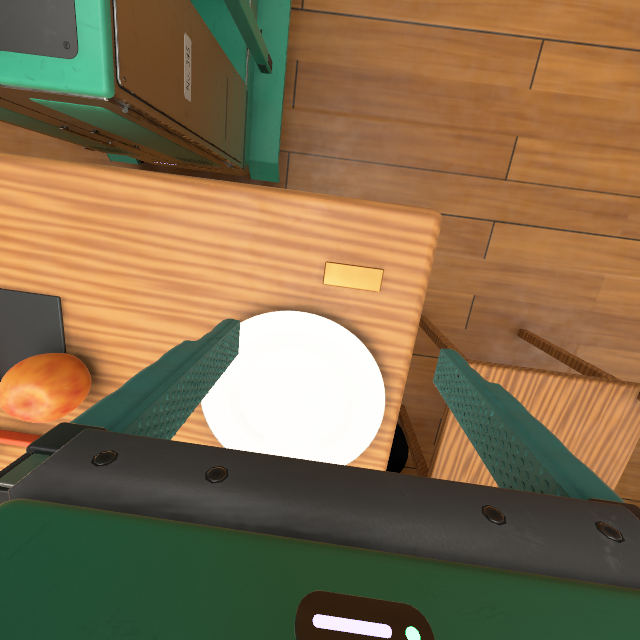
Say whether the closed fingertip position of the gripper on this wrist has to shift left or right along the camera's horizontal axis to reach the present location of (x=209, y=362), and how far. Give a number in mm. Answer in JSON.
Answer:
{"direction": "left", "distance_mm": 66}

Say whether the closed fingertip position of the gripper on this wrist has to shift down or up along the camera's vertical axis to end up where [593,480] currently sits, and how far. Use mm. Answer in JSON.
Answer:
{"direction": "down", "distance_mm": 29}

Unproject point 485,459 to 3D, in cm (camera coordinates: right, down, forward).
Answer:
(7.0, 5.9, 13.5)

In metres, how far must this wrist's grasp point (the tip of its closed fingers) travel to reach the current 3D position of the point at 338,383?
0.25

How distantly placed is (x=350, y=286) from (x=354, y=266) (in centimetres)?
2.6

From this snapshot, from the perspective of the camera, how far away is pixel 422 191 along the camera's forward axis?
3.519 ft

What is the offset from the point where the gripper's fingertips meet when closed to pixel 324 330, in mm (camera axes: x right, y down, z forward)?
(-6, -7, 206)

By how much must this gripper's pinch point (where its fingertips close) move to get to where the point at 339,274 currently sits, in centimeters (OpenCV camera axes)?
(1.3, -7.8, 19.6)

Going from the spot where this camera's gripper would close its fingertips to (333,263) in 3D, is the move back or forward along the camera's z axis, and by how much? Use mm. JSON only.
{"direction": "forward", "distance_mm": 192}

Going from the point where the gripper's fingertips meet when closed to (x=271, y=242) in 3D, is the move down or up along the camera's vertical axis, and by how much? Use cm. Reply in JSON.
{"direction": "up", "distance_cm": 11.8}

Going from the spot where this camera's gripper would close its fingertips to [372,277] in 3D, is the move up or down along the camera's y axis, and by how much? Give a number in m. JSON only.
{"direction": "up", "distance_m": 0.074}

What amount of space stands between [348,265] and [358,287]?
0.101ft

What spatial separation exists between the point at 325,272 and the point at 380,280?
0.07 m

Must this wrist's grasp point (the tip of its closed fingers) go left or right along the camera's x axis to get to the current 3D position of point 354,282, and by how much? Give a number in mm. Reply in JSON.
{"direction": "right", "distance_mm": 32}

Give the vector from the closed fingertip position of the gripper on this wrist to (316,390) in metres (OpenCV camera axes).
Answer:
(-0.016, 0.079, 0.241)

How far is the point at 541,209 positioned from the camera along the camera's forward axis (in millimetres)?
1068

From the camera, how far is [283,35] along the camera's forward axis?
850mm

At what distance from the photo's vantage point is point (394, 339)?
1.399 ft

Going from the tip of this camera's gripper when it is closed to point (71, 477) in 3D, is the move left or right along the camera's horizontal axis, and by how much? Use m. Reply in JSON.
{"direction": "left", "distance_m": 0.060}

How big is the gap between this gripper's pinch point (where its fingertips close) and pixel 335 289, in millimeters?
214
